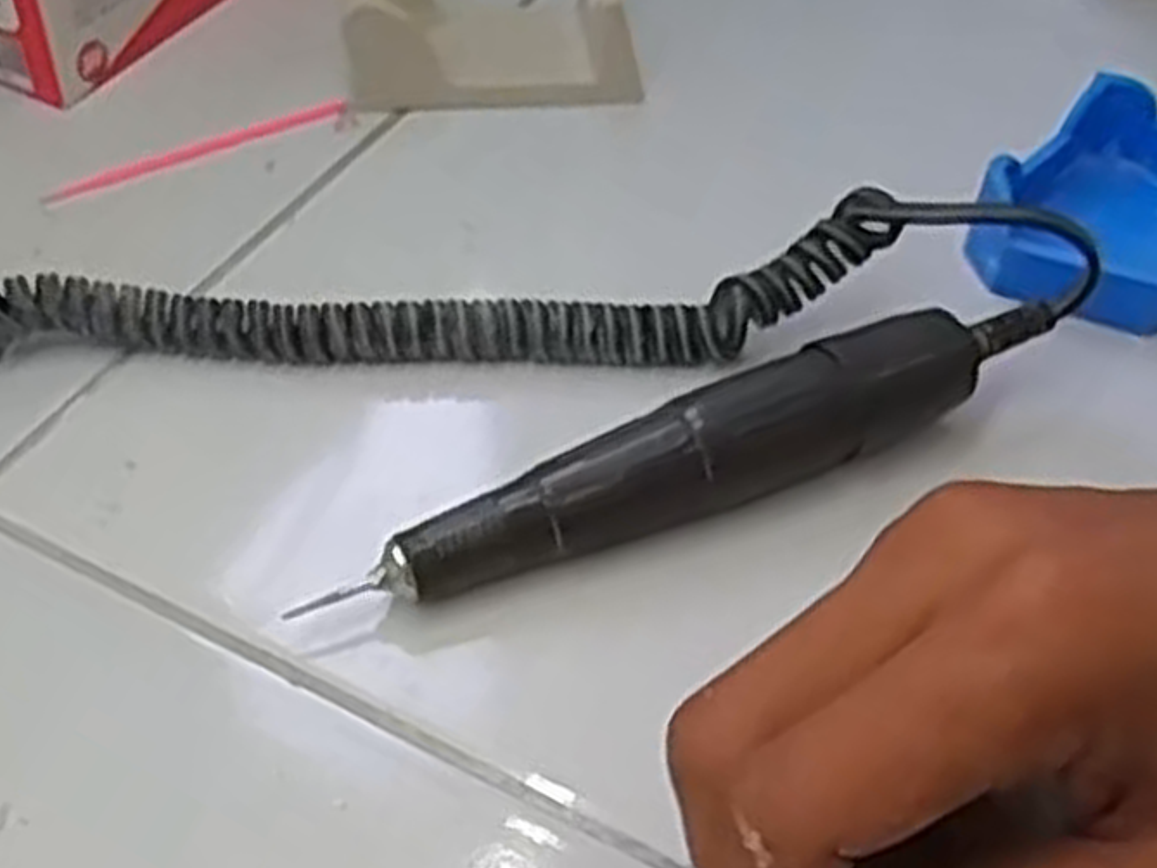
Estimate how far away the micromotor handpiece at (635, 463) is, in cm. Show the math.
Edge pixels: (291, 610), (1056, 321)
Real span ≈ 18.7 cm
Span in the image = sqrt((1056 - 291)^2 + (610 - 321)^2) = 818 px
Focal length ≈ 1390 px
Distance from the camera = focal length * real span / span in the image = 1390 * 18.7 / 818 = 31.8 cm
